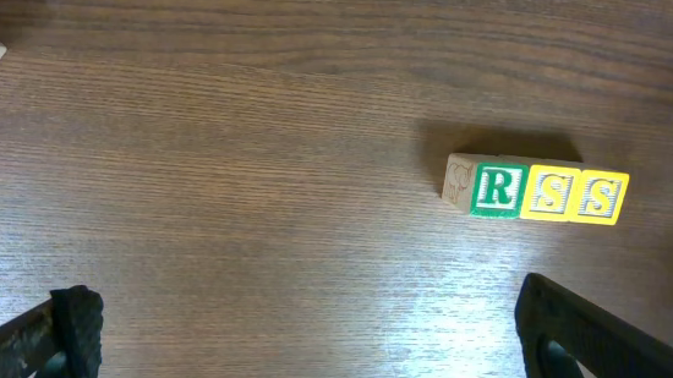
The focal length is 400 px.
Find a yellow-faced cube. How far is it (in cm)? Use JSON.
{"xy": [602, 189], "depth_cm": 21.8}
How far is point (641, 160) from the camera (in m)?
0.251
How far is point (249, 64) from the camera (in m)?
0.212
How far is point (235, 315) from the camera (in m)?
0.240
